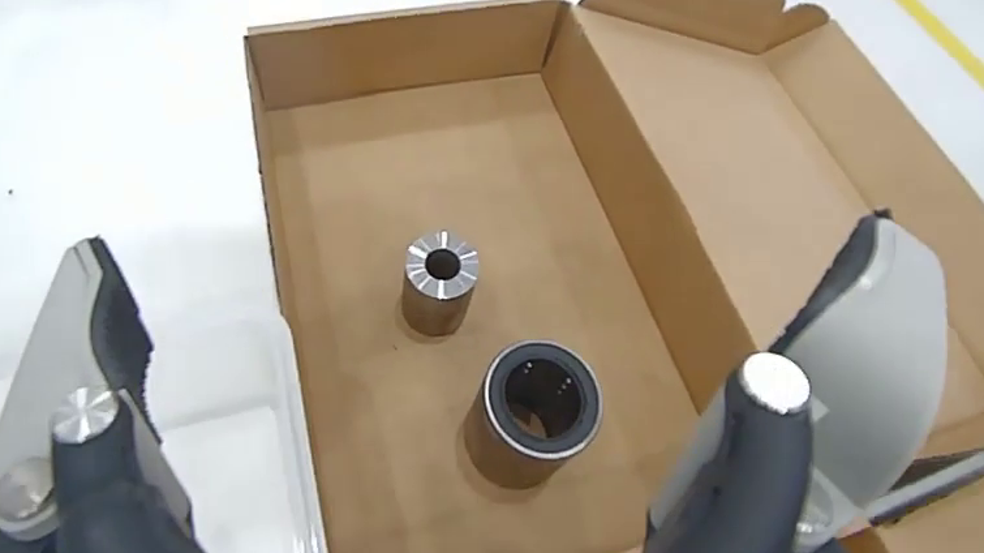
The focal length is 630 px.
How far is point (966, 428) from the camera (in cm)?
29.4
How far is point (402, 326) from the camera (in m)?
0.344
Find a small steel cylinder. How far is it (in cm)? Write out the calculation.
Position in the image: (441, 265)
Edge pixels: (435, 336), (445, 229)
Apparent size = sqrt((445 - 435)^2 + (336 - 229)^2) = 107 px
Physical size ≈ 5.8 cm
Distance from the camera = focal length * physical size / apparent size = 630 * 5.8 / 107 = 34.1 cm
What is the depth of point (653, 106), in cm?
37.7
